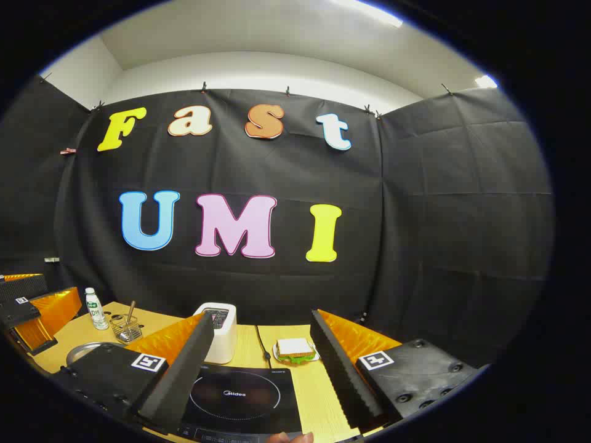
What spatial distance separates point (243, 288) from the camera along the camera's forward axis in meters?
0.883

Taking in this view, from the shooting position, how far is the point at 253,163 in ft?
3.087

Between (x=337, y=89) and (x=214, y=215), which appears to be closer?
(x=214, y=215)

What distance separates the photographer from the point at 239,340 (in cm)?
59.7

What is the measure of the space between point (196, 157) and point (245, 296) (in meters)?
0.833

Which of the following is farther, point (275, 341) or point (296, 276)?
point (296, 276)

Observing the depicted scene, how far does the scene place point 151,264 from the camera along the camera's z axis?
774 mm

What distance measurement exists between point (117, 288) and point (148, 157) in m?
0.821

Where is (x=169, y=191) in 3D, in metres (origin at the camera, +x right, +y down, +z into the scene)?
(-0.608, -0.173, 0.827)

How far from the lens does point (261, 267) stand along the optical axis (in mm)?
913

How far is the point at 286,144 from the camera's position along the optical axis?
99.3cm

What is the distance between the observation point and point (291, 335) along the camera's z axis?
0.671 metres

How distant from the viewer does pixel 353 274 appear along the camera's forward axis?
1030 millimetres

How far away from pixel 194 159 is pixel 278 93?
709 mm

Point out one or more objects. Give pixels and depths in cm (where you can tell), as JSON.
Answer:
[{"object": "cooktop", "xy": [242, 397]}, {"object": "plate", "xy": [276, 354], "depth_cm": 51.6}, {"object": "white toaster", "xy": [218, 332], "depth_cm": 42.6}, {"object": "utensil", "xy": [128, 329], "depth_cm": 39.2}, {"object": "small bottle", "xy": [95, 308]}]

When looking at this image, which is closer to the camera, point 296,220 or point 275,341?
point 275,341

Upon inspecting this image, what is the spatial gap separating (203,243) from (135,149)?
71.0cm

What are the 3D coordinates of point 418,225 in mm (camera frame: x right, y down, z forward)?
(648, 19, 901)
